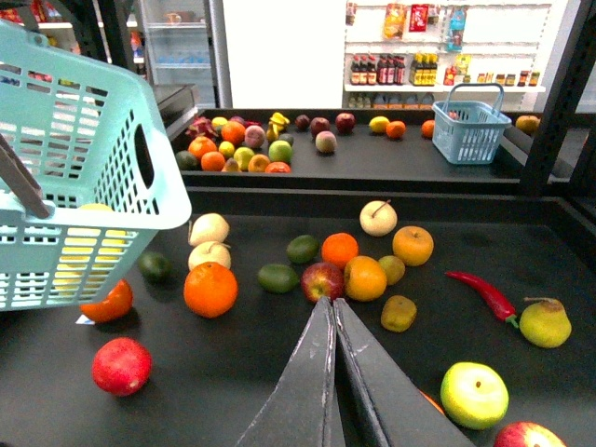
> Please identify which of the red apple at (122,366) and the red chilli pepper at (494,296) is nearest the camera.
the red apple
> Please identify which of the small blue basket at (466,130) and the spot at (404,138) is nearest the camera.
the small blue basket at (466,130)
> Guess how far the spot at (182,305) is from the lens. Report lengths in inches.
28 in
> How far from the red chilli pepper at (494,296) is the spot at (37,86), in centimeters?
79 cm
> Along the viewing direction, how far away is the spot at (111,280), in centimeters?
41 cm
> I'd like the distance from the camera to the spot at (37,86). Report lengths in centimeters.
46 cm
